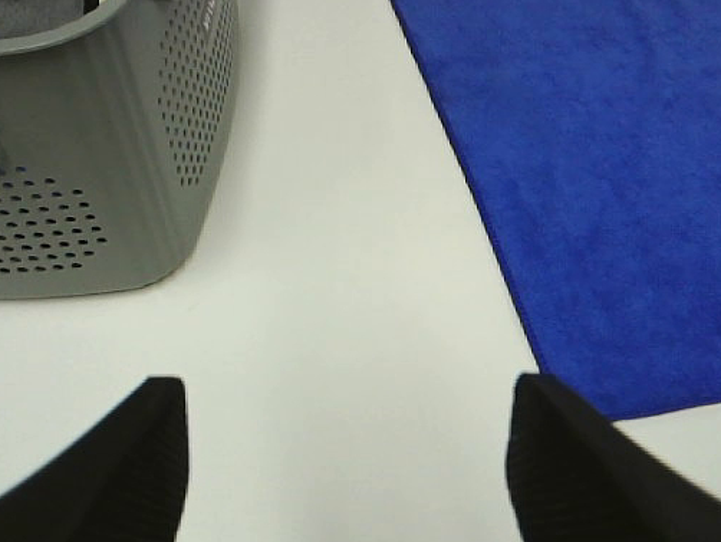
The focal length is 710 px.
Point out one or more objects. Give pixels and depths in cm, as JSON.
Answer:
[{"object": "towel", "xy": [636, 141], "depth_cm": 52.0}]

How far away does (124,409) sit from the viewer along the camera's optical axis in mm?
102

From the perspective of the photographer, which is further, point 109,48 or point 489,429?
point 489,429

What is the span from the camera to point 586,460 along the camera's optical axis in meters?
0.092

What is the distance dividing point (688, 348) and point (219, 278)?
0.938 ft

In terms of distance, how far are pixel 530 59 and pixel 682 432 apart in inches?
12.84

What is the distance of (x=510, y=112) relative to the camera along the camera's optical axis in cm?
54.4

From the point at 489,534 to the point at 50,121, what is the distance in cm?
29.1

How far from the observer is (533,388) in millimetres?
111

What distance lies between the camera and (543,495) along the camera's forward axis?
0.349 ft

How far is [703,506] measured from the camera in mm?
81

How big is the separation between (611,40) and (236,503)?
18.53 inches

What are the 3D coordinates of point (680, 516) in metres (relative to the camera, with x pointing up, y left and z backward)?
(-0.026, -0.034, -0.079)

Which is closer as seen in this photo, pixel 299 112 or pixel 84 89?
pixel 84 89

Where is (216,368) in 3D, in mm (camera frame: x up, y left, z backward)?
(-57, 85, -419)

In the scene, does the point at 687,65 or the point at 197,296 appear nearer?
the point at 197,296

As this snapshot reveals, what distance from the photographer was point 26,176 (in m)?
0.360

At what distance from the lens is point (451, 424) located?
15.48 inches
